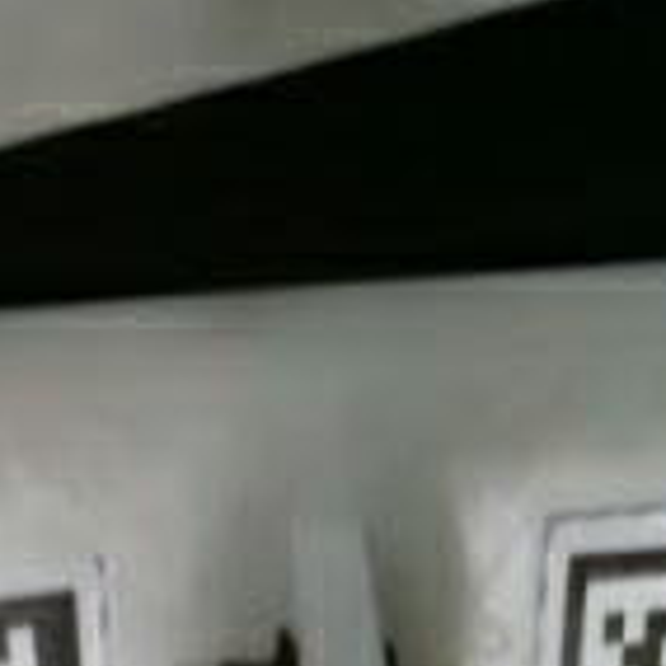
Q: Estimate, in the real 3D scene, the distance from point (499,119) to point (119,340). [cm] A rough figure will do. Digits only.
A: 4
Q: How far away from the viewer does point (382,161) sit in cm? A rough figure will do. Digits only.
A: 8
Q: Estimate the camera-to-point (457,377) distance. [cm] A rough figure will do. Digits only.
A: 7
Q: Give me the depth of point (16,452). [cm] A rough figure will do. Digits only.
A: 7
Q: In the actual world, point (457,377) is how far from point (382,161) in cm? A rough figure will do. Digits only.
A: 2
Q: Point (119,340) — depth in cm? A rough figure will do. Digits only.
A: 7
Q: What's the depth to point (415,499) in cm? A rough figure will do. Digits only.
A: 8
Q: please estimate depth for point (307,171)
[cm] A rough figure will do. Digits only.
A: 8
